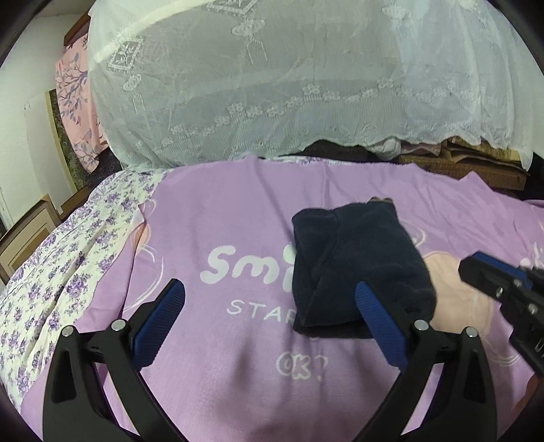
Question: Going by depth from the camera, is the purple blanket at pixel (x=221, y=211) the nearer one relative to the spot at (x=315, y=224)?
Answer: no

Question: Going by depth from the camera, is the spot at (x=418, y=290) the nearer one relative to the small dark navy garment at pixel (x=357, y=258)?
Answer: yes

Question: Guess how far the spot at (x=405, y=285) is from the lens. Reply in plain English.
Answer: The estimated depth of the spot at (x=405, y=285) from the camera is 17.3cm.

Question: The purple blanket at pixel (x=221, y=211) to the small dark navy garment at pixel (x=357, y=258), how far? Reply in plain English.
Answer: Straight-line distance, the purple blanket at pixel (x=221, y=211) to the small dark navy garment at pixel (x=357, y=258): 27.4cm.

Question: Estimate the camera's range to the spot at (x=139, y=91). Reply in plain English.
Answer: Relative to the camera, the spot at (x=139, y=91) sits at a depth of 51.7cm.

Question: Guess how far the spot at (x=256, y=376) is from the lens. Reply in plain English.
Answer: Seen from the camera, the spot at (x=256, y=376) lies at a depth of 15.6cm.

